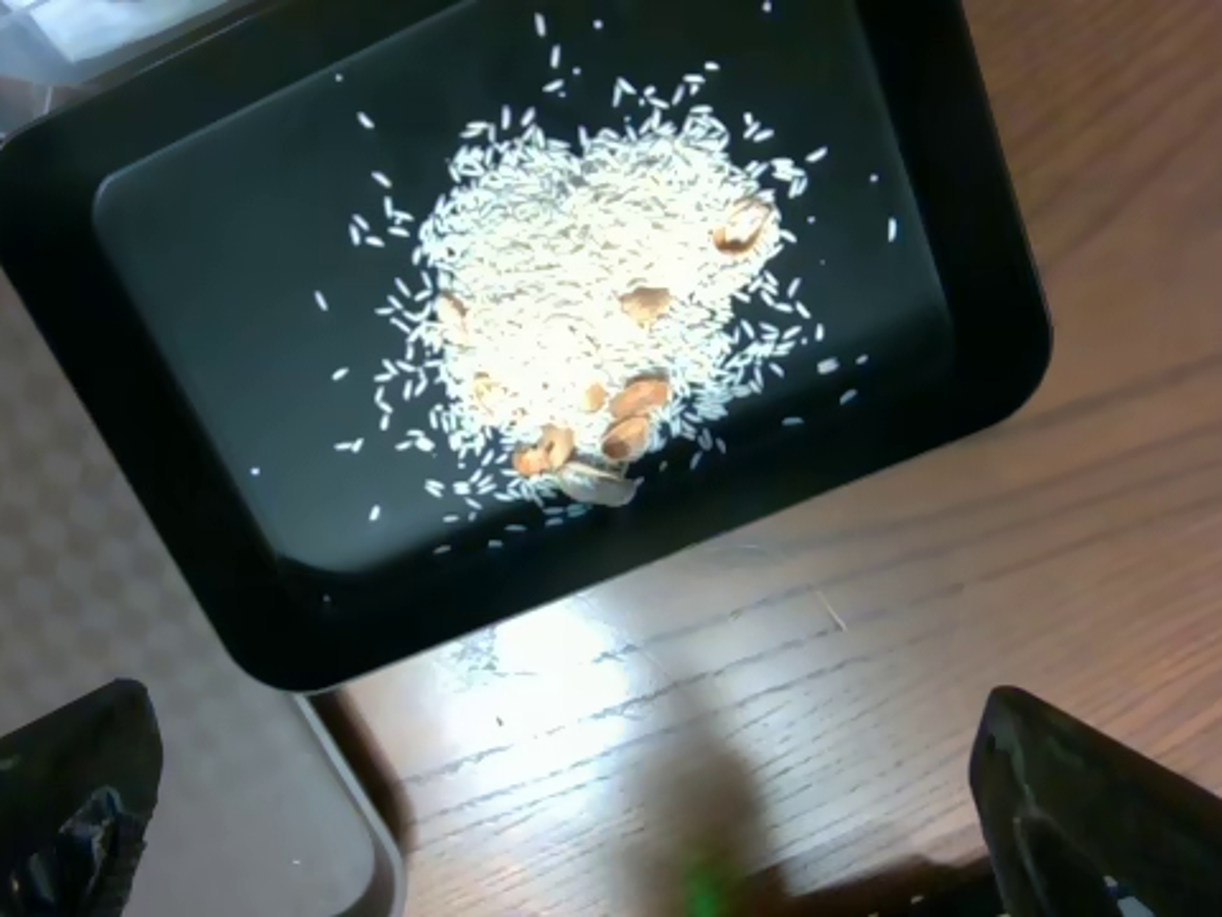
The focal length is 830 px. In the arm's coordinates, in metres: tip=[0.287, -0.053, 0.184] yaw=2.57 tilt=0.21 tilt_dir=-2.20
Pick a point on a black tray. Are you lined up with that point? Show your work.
Black tray: at (174, 194)
Spot straight below the gripper: (552, 433)
Offset right in the image ≈ -0.122 m
Offset up in the image ≈ 0.079 m
Image right, in the arm's axes = (cos(yaw), sin(yaw)) = (cos(2.57), sin(2.57)) = (-0.841, 0.541)
Image up, in the arm's axes = (-sin(yaw), cos(yaw)) = (-0.541, -0.841)
Move = offset right × image right + offset up × image up = -0.122 × (-0.841, 0.541) + 0.079 × (-0.541, -0.841) = (0.060, -0.132) m
Target = tip + move = (0.287, -0.053) + (0.060, -0.132) = (0.347, -0.185) m
Distance to move = √(0.060² + (-0.132)²) = 0.145 m
Lined up (within 0.02 m)? 0.145 ≥ 0.02, so no
